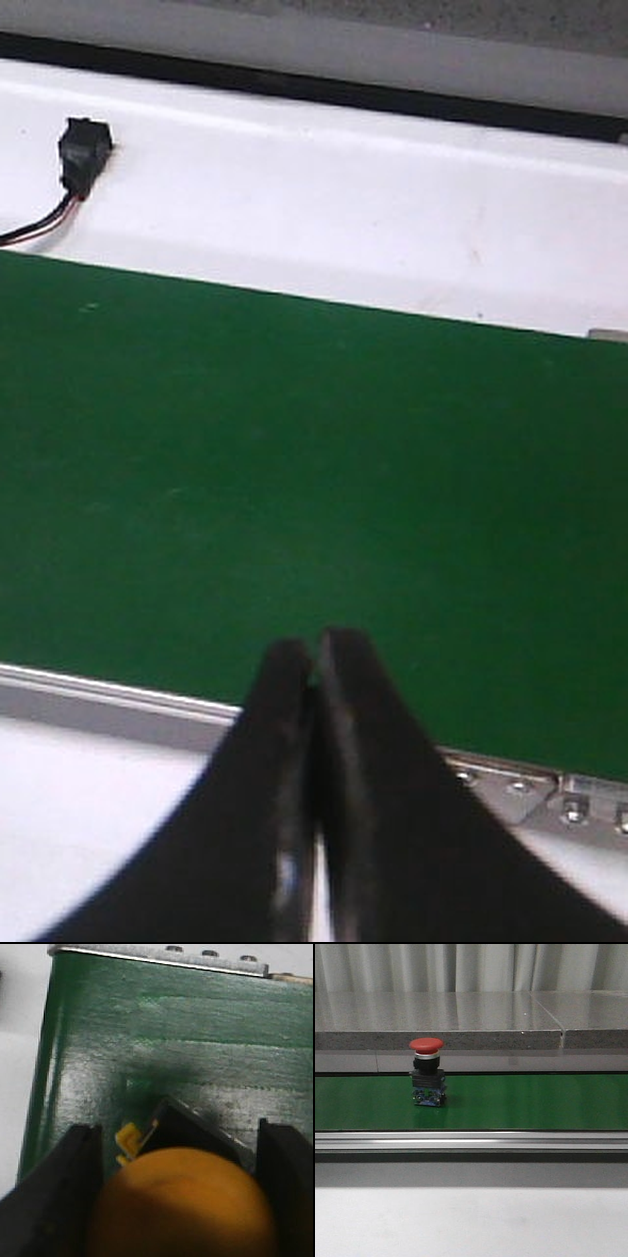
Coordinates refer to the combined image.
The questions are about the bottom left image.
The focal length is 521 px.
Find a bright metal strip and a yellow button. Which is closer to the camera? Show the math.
Bright metal strip: pixel (155, 956), depth ≈ 18.8 cm
Yellow button: pixel (183, 1234), depth ≈ 10.1 cm
Depths: 10.1 < 18.8
Closer: yellow button
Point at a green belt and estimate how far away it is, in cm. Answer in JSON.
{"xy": [263, 1074], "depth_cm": 18.6}
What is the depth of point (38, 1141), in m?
0.18
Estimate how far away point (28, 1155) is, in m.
0.18
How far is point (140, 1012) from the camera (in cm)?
18.6
